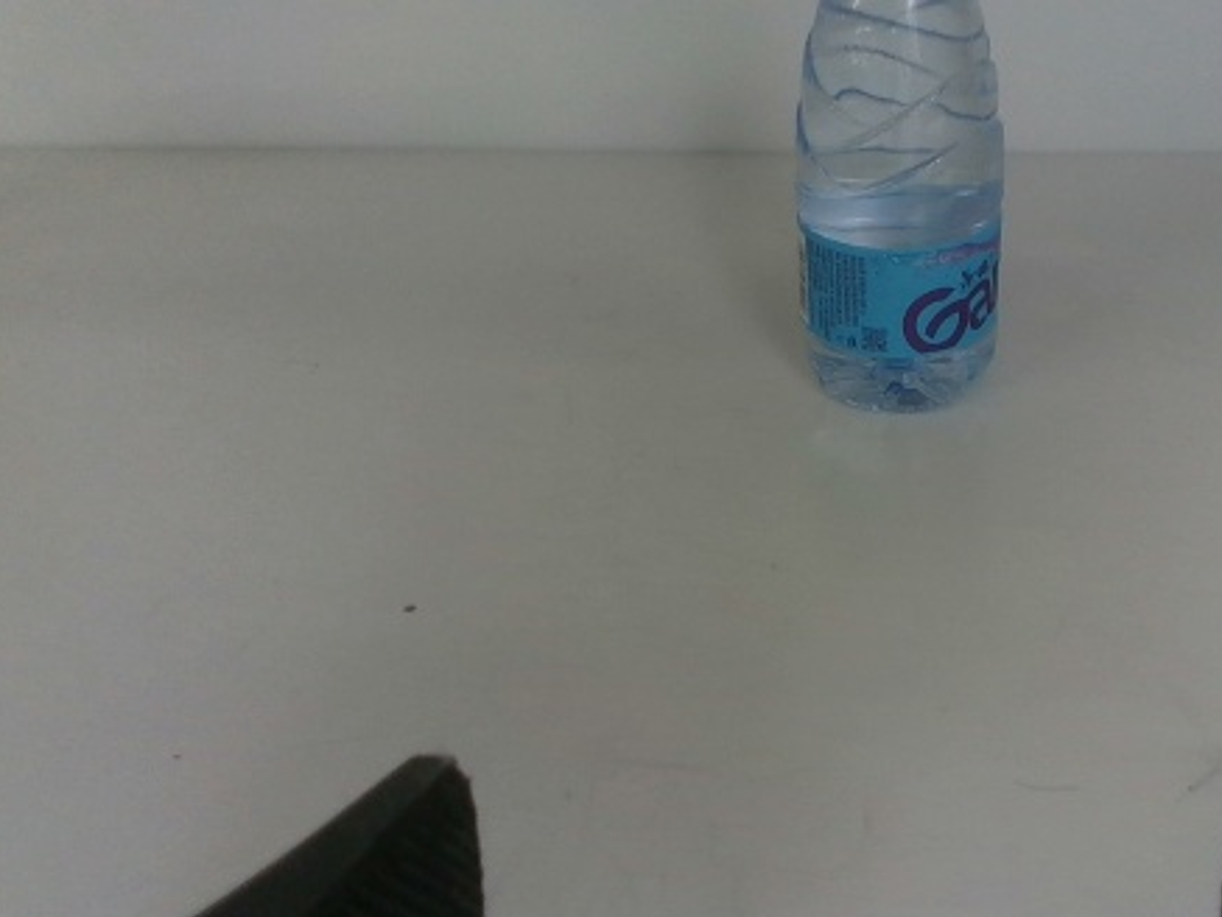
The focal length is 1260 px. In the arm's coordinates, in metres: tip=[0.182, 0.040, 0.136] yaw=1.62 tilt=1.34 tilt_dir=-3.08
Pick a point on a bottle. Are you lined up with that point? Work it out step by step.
Bottle: at (896, 124)
Where the gripper would land if lowered straight down: below the picture
Error right in the picture ~ 0.023 m
Error up in the picture ~ 0.296 m
Picture right, in the arm's axes = (cos(yaw), sin(yaw)) = (cos(1.62), sin(1.62)) = (-0.049, 0.999)
Picture up, in the arm's axes = (-sin(yaw), cos(yaw)) = (-0.999, -0.049)
Move = error right * picture right + error up * picture up = 0.023 * (-0.049, 0.999) + 0.296 * (-0.999, -0.049) = (-0.297, 0.008) m
Goal = tip + move = (0.182, 0.040) + (-0.297, 0.008) = (-0.115, 0.048) m
Distance to move = sqrt((-0.297)**2 + 0.008**2) = 0.297 m
Lined up (within 0.02 m)? 0.297 >= 0.02, so no
